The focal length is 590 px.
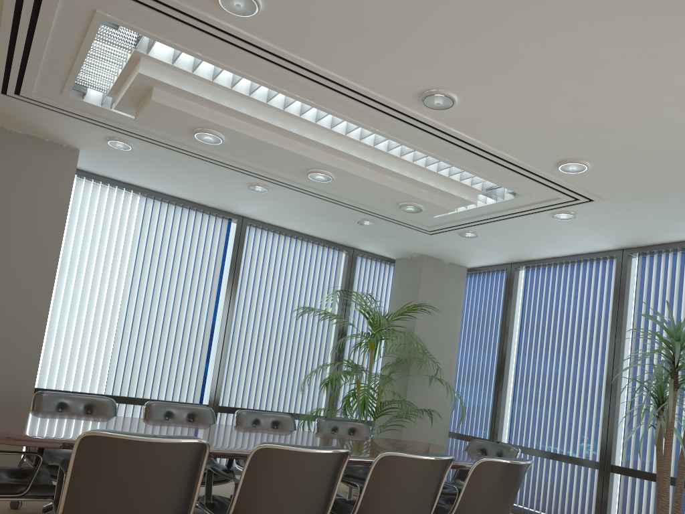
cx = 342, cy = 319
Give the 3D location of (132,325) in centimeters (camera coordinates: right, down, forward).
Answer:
(-231, 6, 649)

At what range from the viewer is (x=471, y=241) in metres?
6.82

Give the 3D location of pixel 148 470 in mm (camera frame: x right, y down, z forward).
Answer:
(-941, 730, 2866)

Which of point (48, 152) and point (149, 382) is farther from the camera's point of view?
point (149, 382)

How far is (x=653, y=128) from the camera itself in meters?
3.65

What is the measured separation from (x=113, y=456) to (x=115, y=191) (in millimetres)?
4377

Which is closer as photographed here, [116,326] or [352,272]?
[116,326]

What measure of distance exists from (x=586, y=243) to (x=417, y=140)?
290cm

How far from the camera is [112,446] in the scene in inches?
110

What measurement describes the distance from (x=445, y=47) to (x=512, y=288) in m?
4.76

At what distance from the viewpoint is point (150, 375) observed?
654 cm

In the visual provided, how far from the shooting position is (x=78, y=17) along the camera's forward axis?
3.29 metres

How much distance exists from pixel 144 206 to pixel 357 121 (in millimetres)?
3389

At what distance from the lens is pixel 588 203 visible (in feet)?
16.5

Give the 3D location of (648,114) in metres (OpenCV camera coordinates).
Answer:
(1.81, -1.22, 3.49)

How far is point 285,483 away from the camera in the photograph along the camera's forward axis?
10.7 feet

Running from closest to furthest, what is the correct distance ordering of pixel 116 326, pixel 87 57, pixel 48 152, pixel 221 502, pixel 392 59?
pixel 392 59, pixel 221 502, pixel 87 57, pixel 48 152, pixel 116 326

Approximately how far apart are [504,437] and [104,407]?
15.5 feet

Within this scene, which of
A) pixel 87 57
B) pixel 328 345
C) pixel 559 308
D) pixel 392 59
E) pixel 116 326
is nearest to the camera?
pixel 392 59

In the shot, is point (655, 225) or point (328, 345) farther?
point (328, 345)

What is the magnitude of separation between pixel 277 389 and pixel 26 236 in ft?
11.0

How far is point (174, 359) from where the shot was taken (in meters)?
6.68

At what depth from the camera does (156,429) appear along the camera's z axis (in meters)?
4.02
